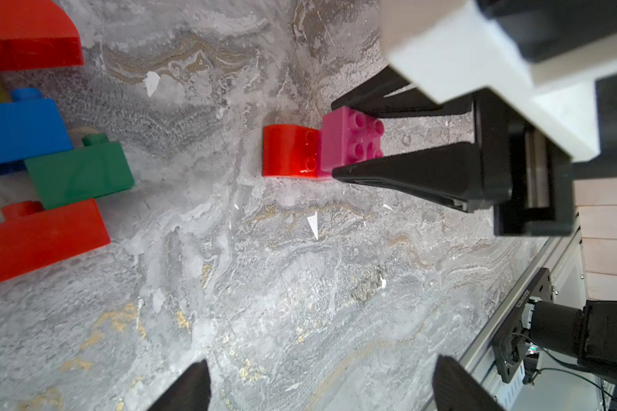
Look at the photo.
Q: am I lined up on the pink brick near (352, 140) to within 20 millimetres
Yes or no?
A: No.
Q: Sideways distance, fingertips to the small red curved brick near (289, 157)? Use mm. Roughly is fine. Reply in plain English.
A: With respect to the gripper tips, the lateral displacement of the small red curved brick near (289, 157) is 20 millimetres left.
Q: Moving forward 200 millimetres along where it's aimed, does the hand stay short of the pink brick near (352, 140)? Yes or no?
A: No.
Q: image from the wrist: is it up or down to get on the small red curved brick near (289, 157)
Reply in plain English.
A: In the wrist camera frame, the gripper points at the small red curved brick near (289, 157) by going up.
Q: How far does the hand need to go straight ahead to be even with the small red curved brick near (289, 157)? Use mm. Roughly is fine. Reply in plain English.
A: In the pointing direction, the distance still to close between the jaws and the small red curved brick near (289, 157) is 115 millimetres.
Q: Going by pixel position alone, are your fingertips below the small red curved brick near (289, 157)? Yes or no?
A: Yes.
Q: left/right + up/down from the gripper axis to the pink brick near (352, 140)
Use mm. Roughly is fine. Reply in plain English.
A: In gripper coordinates, pointing the fingers straight at the pink brick near (352, 140) calls for a shift of 17 millimetres right and 43 millimetres up.
